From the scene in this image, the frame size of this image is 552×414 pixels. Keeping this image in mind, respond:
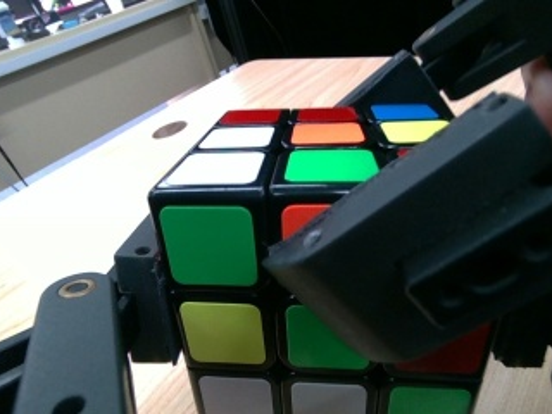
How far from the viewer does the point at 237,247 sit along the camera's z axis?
6.9 cm

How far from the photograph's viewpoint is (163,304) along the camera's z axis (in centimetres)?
7.7

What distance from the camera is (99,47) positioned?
57.87 inches

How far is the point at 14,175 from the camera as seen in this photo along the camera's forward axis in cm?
135.5

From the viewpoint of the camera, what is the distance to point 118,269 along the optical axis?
76mm

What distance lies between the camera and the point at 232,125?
93 mm

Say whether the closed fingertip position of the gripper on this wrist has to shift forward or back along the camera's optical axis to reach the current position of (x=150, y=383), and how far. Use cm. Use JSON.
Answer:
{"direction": "forward", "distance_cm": 8.4}

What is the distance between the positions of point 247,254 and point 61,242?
32.5cm

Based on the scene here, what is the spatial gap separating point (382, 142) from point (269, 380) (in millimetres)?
56

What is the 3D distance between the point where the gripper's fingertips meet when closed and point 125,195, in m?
0.310

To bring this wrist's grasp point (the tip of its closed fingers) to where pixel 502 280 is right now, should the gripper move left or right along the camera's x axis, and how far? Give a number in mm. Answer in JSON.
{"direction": "right", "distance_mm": 20}

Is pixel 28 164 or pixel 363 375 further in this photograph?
pixel 28 164

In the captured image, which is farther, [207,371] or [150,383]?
[150,383]

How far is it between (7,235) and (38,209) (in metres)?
0.040

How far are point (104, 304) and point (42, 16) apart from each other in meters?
1.865

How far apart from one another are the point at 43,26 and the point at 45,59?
21.4 cm

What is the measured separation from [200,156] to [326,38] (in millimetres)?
1380

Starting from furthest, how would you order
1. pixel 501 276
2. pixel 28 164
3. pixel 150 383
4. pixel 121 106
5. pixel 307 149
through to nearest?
pixel 121 106
pixel 28 164
pixel 150 383
pixel 307 149
pixel 501 276

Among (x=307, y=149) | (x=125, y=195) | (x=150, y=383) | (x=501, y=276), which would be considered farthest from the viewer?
(x=125, y=195)

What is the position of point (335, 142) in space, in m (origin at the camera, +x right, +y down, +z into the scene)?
(0.012, -0.013, 0.077)

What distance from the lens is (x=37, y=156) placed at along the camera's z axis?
1.391 m

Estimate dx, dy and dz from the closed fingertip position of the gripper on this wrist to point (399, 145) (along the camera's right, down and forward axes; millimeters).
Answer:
(12, -19, -41)

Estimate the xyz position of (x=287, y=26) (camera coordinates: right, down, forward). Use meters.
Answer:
(0.043, -0.670, 1.387)

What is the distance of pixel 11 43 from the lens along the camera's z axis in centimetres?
134.8

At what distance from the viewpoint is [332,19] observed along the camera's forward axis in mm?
1259

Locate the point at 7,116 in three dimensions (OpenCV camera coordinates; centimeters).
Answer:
(-92.3, -31.3, 129.8)

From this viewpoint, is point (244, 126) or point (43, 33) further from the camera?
point (43, 33)
